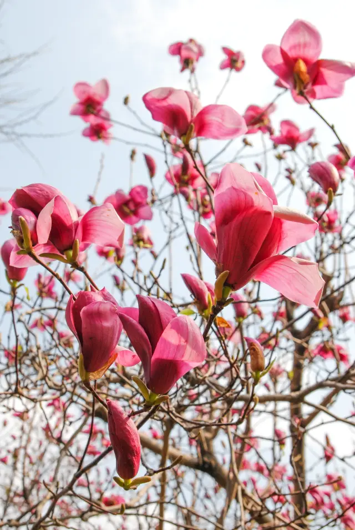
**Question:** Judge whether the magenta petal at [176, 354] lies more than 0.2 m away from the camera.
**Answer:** Yes

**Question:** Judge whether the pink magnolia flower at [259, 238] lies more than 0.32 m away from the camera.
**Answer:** Yes

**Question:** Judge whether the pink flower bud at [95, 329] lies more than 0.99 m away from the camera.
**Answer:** No

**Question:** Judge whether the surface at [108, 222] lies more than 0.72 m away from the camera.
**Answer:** No

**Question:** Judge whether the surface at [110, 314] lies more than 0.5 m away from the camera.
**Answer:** No

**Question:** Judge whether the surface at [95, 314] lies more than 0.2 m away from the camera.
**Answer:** Yes

